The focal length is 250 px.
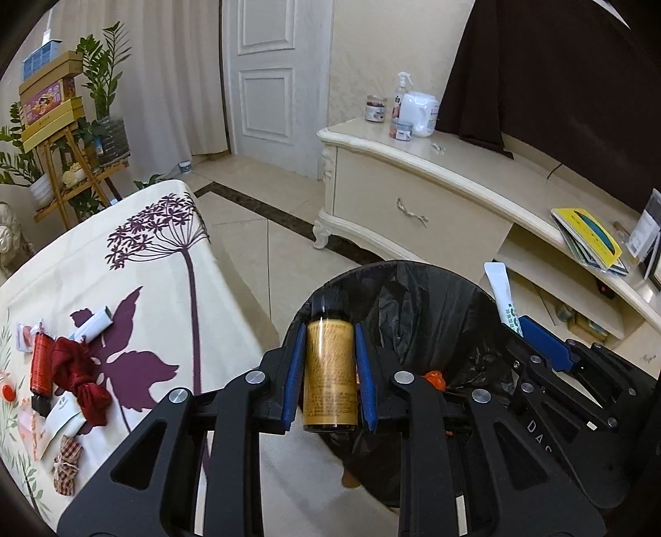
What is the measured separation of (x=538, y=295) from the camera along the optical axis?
2.425 ft

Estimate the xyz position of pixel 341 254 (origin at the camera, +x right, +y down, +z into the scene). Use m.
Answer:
(0.044, -0.052, 1.107)

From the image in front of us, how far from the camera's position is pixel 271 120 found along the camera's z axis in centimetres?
146.8

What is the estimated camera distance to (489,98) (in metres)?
0.661

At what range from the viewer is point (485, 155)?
75.3 centimetres

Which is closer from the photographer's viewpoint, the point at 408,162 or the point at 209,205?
the point at 408,162

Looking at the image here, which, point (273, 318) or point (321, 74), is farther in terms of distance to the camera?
point (321, 74)

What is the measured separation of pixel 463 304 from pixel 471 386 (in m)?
0.106

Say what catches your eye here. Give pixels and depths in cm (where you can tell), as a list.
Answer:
- black-lined trash bin [434,298]: 29.6 cm
- white tube [97,324]
- red cloth [78,372]
- cream cabinet [413,198]: 71.9 cm
- plant stand [62,136]
- brown bottle [329,372]: 9.7 cm

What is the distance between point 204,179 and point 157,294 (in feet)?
5.604

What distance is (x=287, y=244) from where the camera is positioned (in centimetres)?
113.4

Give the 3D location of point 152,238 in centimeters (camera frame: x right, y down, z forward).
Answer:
(-17.9, -2.8, 20.8)

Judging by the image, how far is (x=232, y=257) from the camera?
41.85 inches

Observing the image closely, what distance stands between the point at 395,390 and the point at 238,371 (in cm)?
9.6

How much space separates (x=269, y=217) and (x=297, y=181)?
407 mm

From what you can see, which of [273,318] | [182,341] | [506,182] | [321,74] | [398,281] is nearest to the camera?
[182,341]

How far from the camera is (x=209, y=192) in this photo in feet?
4.715

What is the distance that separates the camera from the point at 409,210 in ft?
2.487
